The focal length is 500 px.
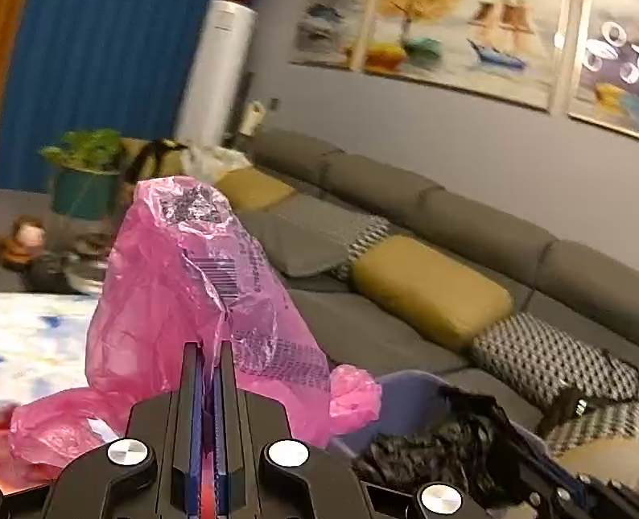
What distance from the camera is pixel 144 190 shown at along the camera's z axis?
146 mm

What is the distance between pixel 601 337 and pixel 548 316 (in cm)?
24.7

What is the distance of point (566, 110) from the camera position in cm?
193.2

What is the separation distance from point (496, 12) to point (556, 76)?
478mm

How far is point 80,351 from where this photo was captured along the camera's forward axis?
51.9 cm

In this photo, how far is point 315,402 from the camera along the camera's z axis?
0.15m

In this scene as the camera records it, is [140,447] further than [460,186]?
No

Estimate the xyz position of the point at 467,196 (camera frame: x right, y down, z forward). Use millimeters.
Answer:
(728, -291, 2292)

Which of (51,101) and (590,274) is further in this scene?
(51,101)

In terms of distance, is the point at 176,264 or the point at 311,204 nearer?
the point at 176,264

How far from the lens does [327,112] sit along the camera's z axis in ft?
9.76

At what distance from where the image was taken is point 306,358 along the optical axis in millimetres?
147

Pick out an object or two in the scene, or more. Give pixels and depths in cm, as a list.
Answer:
- pink plastic bag (207, 304): 12.8 cm

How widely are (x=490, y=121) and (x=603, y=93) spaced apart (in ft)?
1.97

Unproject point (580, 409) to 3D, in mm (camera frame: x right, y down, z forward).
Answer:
(734, 402, 1163)

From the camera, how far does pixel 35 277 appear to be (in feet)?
3.44

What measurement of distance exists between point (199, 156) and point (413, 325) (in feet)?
5.46

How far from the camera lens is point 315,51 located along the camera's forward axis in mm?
3037
